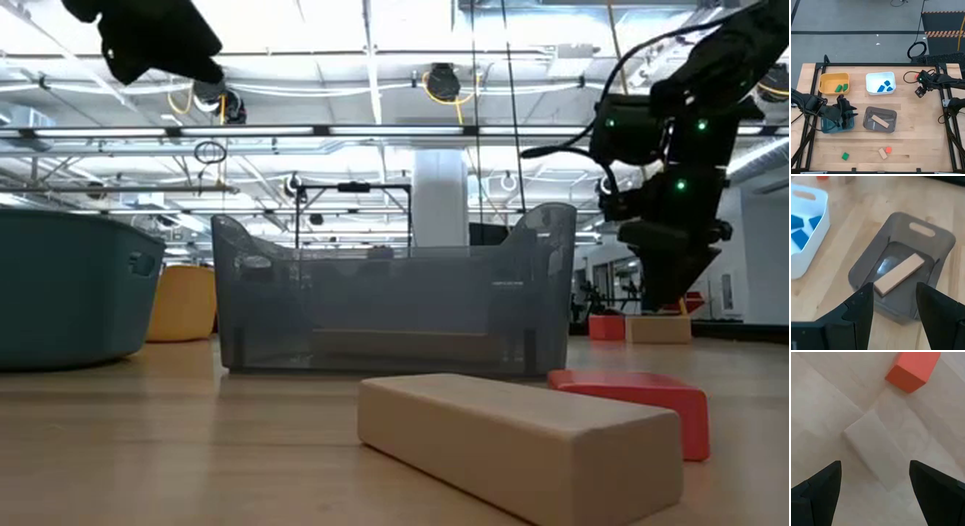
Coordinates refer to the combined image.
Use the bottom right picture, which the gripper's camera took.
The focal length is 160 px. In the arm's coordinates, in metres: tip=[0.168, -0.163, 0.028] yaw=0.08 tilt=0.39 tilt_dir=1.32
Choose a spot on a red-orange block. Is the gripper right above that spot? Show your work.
Red-orange block: pixel (913, 367)
Where the gripper would land: (867, 460)
Offset right in the image ≈ 0.034 m
Offset up in the image ≈ 0.077 m
Image right, in the arm's axes = (cos(yaw), sin(yaw)) = (cos(0.08), sin(0.08)) = (0.997, 0.080)
Image up, in the arm's axes = (-sin(yaw), cos(yaw)) = (-0.080, 0.997)
Move = offset right × image right + offset up × image up = 0.034 × (0.997, 0.080) + 0.077 × (-0.080, 0.997) = (0.028, 0.079) m
Target = tip + move = (0.168, -0.163) + (0.028, 0.079) = (0.196, -0.084) m
Distance to move = √(0.028² + 0.079²) = 0.084 m
Lined up (within 0.02 m)? 0.084 ≥ 0.02, so no
